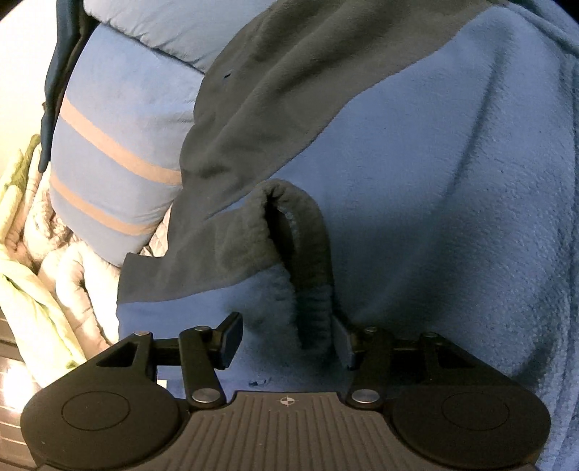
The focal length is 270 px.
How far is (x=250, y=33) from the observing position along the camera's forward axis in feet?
0.60

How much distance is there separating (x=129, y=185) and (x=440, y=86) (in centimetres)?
49.5

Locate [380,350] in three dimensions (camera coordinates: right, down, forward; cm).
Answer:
(2.8, 3.1, 7.7)

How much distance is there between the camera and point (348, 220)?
126mm

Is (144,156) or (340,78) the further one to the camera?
(144,156)

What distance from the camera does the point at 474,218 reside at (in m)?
0.08

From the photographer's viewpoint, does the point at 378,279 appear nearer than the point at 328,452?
No

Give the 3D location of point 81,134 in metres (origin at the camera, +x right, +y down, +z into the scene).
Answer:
(-0.363, -0.206, 0.337)

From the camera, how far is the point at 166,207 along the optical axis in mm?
508

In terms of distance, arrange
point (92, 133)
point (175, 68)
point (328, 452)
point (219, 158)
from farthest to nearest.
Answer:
point (92, 133)
point (175, 68)
point (219, 158)
point (328, 452)

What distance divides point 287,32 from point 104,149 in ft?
1.24

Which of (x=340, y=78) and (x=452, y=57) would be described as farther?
(x=340, y=78)

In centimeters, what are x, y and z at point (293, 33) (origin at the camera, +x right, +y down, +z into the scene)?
(0.3, -15.7, 14.7)

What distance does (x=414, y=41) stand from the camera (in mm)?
101

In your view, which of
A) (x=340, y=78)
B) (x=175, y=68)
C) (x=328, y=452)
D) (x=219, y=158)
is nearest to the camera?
(x=328, y=452)

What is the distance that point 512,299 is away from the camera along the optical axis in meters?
0.06

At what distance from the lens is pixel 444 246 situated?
0.09 metres

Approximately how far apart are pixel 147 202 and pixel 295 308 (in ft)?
1.52

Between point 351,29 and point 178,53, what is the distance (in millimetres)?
258

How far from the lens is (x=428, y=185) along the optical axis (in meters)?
0.09

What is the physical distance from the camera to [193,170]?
27.3 centimetres

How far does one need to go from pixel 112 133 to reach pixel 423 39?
0.44m

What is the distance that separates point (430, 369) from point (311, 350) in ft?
0.21
